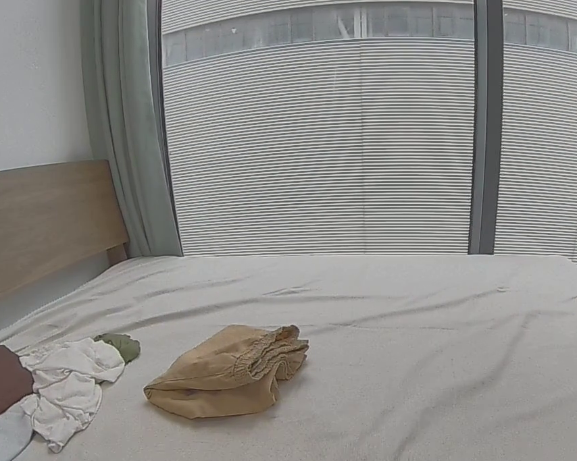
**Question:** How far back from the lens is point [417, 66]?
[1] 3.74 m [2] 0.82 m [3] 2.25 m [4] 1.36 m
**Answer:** 4

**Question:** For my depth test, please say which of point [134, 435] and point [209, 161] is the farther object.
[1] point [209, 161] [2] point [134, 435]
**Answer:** 1

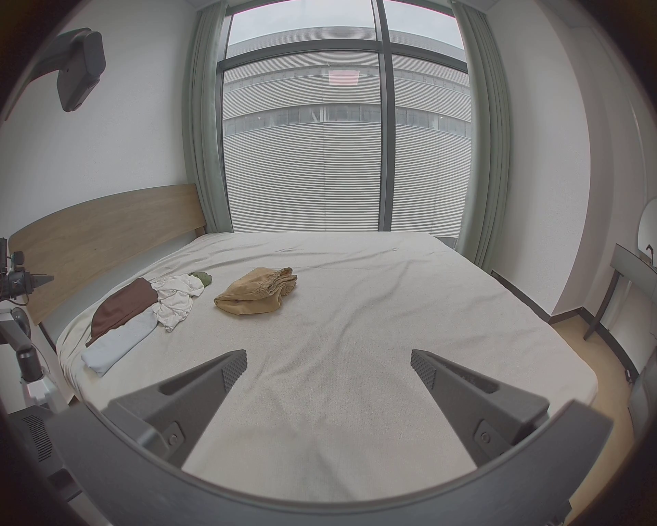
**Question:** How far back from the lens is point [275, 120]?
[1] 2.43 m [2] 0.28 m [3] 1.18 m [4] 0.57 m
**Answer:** 3

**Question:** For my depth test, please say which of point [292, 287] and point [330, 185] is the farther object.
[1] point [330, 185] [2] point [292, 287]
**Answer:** 1

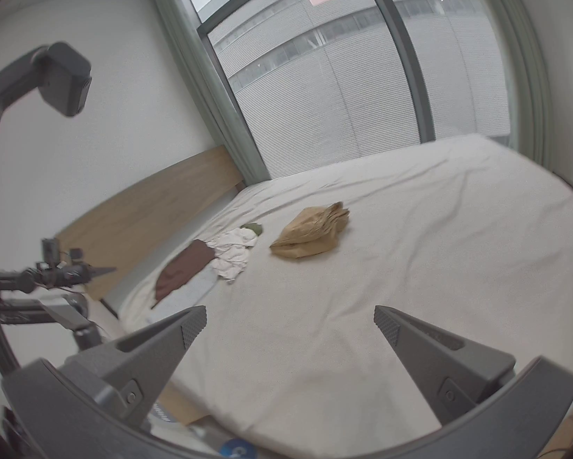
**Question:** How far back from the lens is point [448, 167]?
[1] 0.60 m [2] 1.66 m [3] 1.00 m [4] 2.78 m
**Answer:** 1

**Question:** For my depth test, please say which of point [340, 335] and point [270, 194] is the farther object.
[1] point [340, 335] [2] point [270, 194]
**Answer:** 2

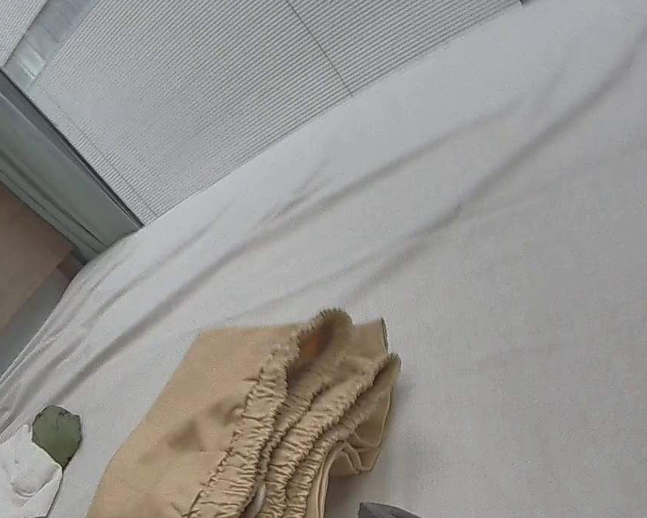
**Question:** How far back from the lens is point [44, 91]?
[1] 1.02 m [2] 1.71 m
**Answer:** 1

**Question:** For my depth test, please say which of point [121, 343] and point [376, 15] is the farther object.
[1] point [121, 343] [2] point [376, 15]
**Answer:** 2

